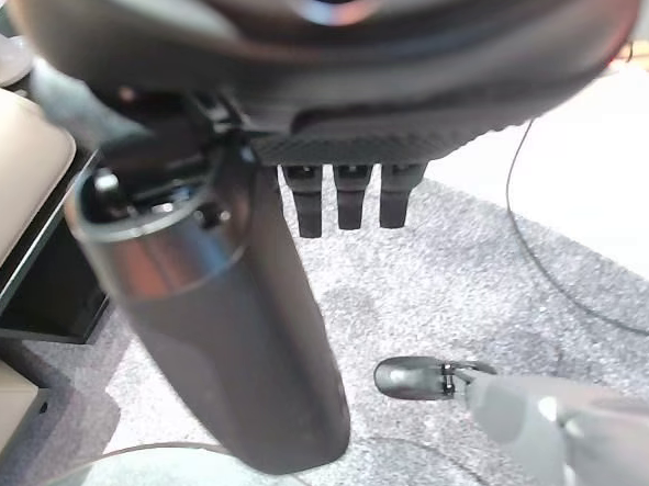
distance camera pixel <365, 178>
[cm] about 13.1 centimetres
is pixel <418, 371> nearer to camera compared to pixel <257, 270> nope
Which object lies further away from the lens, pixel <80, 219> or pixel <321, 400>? pixel <321, 400>
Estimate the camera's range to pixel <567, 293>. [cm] about 60.2 centimetres
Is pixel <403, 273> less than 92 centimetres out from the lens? yep
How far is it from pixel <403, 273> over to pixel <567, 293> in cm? about 28.7 centimetres
